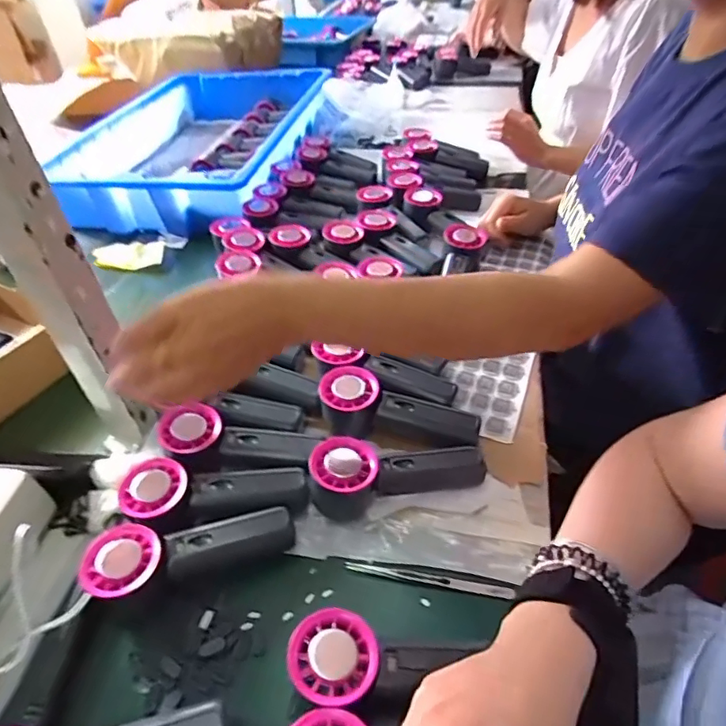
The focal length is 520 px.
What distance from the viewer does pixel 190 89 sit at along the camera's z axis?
1286 millimetres

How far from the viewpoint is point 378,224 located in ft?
2.508

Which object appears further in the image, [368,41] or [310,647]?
[368,41]

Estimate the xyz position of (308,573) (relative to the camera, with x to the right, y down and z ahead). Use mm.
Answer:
(-45, 176, 434)

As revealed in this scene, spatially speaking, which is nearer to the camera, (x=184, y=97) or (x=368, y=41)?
(x=184, y=97)

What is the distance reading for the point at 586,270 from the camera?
41.5 cm

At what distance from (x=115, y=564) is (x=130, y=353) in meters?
0.166

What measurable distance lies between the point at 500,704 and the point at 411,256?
22.15 inches

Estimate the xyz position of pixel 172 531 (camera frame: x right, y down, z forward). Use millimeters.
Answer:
(-156, 138, 424)

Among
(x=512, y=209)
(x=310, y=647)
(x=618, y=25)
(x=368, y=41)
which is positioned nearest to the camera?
(x=310, y=647)

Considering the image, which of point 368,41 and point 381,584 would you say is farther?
point 368,41

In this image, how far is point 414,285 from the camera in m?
0.403

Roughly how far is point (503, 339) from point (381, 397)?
136mm

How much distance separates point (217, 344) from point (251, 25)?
136.4cm

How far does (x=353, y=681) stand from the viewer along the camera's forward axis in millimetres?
334

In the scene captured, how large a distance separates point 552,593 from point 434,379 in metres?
0.264

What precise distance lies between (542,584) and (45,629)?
0.358 m

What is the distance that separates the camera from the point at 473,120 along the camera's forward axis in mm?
1271

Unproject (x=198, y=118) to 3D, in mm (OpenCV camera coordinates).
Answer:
(-416, -618, 1309)

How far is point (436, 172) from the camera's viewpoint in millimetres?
925

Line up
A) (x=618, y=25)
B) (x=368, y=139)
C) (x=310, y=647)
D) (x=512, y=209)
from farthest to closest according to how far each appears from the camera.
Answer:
(x=368, y=139) → (x=618, y=25) → (x=512, y=209) → (x=310, y=647)

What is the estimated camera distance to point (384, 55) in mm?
1481

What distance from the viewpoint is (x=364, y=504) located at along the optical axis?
474mm
